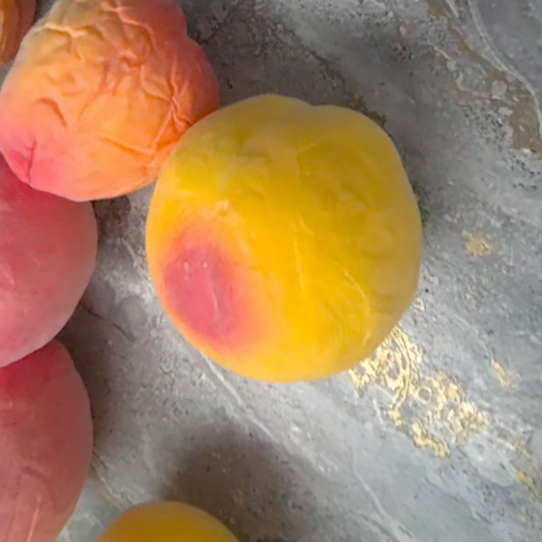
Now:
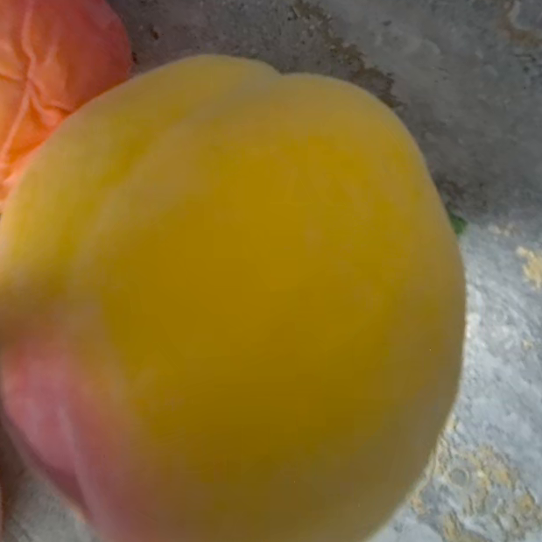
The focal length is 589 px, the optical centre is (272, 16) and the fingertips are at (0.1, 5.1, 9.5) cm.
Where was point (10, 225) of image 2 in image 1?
[173, 174]
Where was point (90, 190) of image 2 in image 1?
[220, 158]
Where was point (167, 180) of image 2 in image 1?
[264, 148]
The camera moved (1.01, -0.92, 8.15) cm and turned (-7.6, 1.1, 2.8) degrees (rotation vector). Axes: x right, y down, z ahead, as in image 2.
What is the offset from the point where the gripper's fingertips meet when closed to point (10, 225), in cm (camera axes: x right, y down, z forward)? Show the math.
Same point in image 1: (173, 174)
Lens distortion: small
With the camera's turn undone = (173, 174) rotated by (7.6, -1.1, -2.8) degrees = (170, 98)
Shift in x = 170 − 10 = 160 px
Pixels from centre = 170 − 272 = -102 px
Depth = (focal length × move right − pixels from centre × move ahead) / shift = (589 × 1.01 − (-102) × 8.15) / 160 = (594.89 − (-831.3)) / 160 = 1426.19 / 160 = 8.9 cm
Right of the camera ≈ -4.0 cm
Down from the camera ≈ 3.0 cm
From the fingertips = (right, down, depth) − fingertips = (-4.0, 3.0, 8.9) − (0.1, 5.1, 9.5) = (-4.1, -2.1, -0.6) cm
Is that point where the fingertips would close? no
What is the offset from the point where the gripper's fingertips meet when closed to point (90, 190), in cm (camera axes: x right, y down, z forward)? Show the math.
Same point in image 1: (220, 158)
Lens distortion: small
With the camera's turn undone = (220, 158) rotated by (7.6, -1.1, -2.8) degrees = (215, 80)
Shift in x = 215 − 90 = 125 px
Pixels from centre = 215 − 272 = -57 px
Depth = (focal length × move right − pixels from centre × move ahead) / shift = (589 × 1.01 − (-57) × 8.15) / 125 = (594.89 − (-464.55)) / 125 = 1059.44 / 125 = 8.5 cm
Right of the camera ≈ -2.6 cm
Down from the camera ≈ 2.3 cm
From the fingertips = (right, down, depth) − fingertips = (-2.6, 2.3, 8.5) − (0.1, 5.1, 9.5) = (-2.7, -2.8, -1.0) cm
Is that point where the fingertips would close? no
